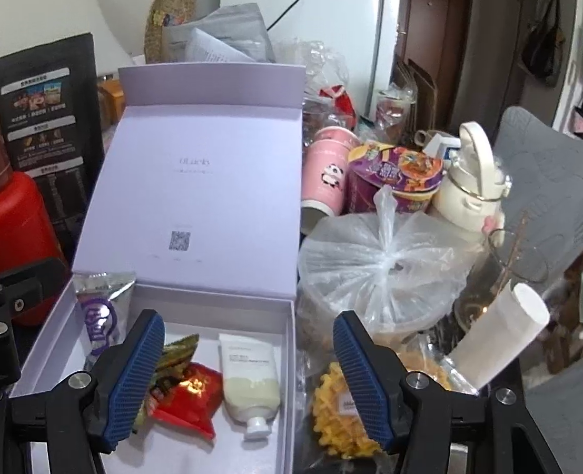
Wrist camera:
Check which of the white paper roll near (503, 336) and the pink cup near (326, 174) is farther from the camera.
The pink cup
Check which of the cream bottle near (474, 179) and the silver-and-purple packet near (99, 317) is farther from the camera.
The cream bottle
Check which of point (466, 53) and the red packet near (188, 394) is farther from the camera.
Point (466, 53)
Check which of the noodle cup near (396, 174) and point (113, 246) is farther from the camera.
The noodle cup near (396, 174)
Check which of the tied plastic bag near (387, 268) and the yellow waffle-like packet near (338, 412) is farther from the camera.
The tied plastic bag
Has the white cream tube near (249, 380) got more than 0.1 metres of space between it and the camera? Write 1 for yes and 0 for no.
1
